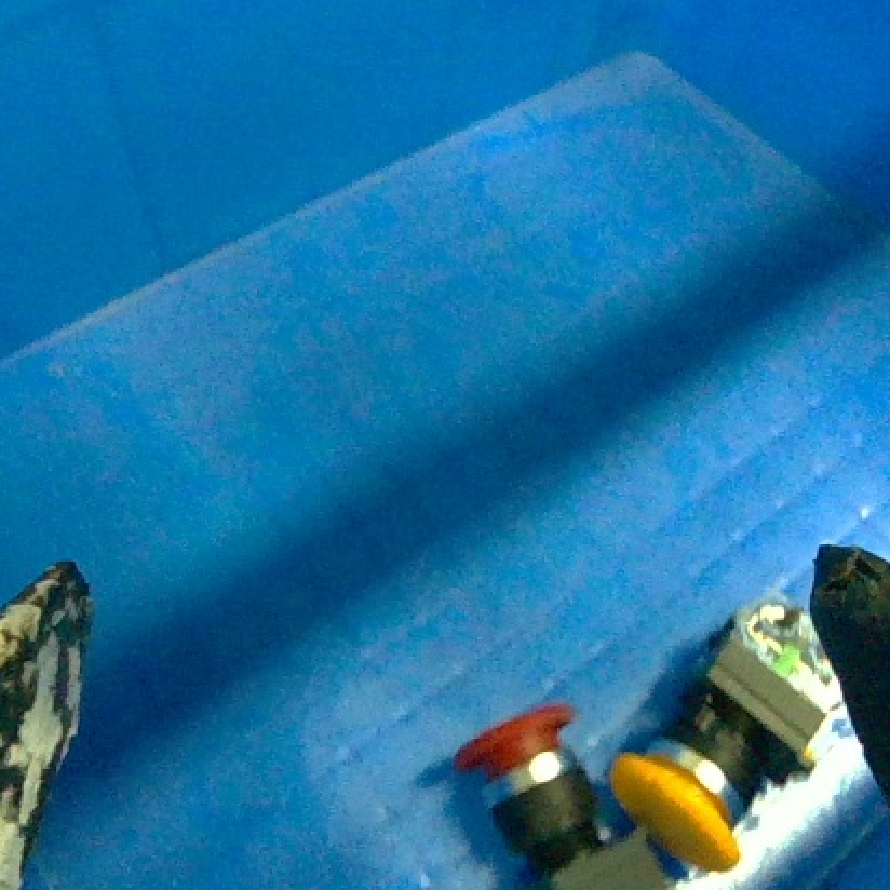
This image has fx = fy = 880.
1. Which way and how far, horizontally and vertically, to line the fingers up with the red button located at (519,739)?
Correction is 2.7 cm to the right and 13.2 cm down.
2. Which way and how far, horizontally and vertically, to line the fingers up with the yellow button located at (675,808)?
Correction is 6.6 cm to the right and 14.0 cm down.
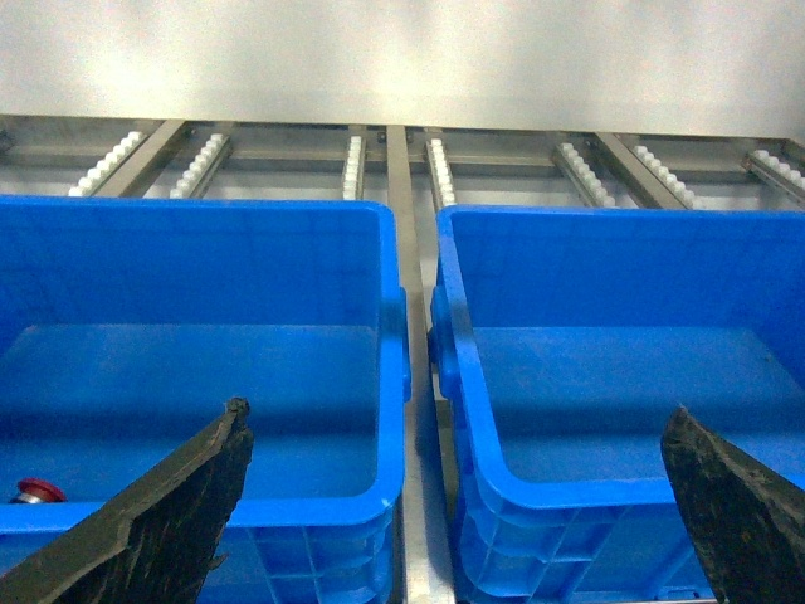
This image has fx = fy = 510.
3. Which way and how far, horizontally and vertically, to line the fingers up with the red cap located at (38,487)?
Correction is 30.7 cm to the left and 25.1 cm down.
